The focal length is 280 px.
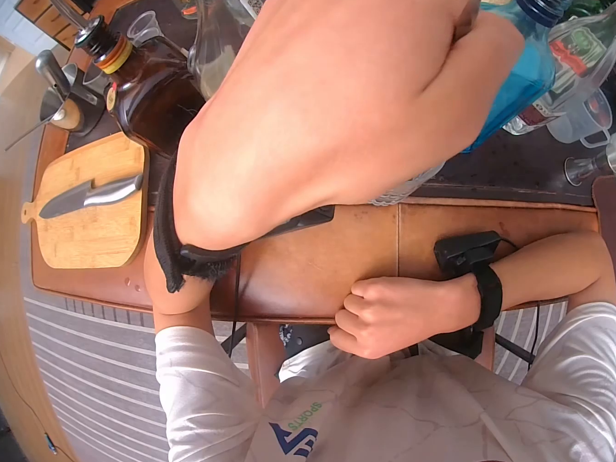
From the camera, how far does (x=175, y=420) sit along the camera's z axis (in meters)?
0.178

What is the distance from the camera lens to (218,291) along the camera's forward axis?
0.295m

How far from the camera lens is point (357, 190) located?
0.275 ft

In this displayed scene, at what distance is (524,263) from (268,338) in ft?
1.654

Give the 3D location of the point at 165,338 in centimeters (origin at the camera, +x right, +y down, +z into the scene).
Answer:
(-13.2, 9.5, 21.9)

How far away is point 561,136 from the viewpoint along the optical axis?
0.263 m

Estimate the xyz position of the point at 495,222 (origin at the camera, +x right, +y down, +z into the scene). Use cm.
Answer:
(21.4, -1.1, 27.3)

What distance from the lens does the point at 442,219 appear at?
27.8 centimetres

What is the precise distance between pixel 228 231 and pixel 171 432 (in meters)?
0.212

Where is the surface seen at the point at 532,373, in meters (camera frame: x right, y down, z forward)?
(0.275, 0.182, 0.235)

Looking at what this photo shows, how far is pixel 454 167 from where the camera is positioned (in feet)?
0.928

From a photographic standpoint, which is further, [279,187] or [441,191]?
[441,191]

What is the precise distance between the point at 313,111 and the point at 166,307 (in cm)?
23.8

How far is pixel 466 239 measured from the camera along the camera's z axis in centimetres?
25.3

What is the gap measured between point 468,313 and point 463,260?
52 mm

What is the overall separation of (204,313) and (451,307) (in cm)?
23.9

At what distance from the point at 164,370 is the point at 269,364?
39.3 cm

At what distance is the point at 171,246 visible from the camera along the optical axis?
10.7cm

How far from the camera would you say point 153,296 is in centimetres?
24.1
